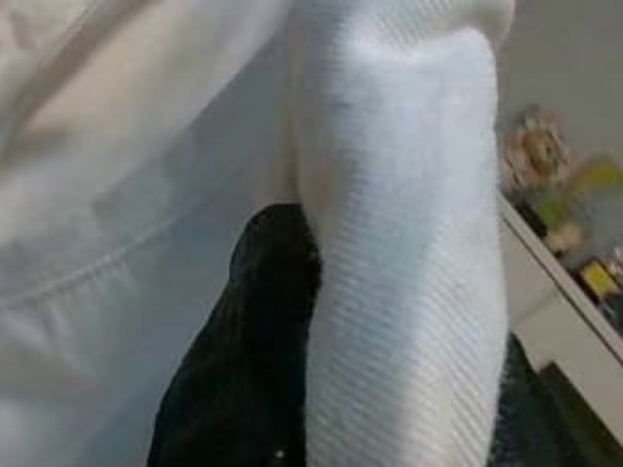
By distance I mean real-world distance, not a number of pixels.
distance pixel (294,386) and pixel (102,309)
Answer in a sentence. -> They're about 75 mm apart.
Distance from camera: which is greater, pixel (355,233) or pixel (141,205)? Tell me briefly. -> Pixel (141,205), I'd say.
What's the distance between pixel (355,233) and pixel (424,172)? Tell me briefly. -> 8 mm or so.
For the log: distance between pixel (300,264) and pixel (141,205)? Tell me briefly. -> About 74 mm, straight-line.
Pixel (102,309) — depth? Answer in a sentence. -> Its depth is about 131 mm.
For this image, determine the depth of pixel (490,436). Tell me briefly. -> 65 mm from the camera.
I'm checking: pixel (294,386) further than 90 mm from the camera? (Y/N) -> N
